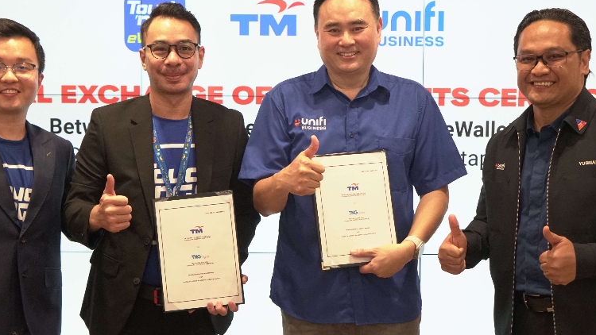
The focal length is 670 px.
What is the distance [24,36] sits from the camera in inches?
102

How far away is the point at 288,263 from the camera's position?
2.49 metres

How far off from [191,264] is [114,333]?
39 centimetres

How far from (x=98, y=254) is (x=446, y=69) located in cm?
255

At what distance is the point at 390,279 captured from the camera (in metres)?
2.44

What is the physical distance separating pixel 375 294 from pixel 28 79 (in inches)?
60.5

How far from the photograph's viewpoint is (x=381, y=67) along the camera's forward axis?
416 cm

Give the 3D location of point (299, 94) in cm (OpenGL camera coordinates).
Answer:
(0, 28, -254)

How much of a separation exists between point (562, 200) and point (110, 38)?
2883 millimetres

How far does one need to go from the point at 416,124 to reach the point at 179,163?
89 centimetres

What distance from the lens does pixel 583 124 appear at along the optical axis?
231 cm

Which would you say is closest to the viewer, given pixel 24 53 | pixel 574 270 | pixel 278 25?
pixel 574 270

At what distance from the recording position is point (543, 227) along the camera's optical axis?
2.32 m

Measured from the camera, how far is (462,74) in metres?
4.17

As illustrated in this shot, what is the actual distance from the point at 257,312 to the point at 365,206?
204 cm

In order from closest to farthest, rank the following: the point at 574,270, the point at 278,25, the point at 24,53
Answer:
the point at 574,270
the point at 24,53
the point at 278,25

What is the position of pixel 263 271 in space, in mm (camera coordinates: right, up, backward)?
(-217, -651, -4177)

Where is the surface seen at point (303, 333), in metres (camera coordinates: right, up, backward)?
(0.02, -0.61, -2.45)

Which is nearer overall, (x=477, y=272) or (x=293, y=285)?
(x=293, y=285)

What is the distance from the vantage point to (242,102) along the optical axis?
13.6ft

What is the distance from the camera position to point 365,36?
8.11ft

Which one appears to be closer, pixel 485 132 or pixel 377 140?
pixel 377 140

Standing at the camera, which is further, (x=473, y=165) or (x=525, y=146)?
(x=473, y=165)
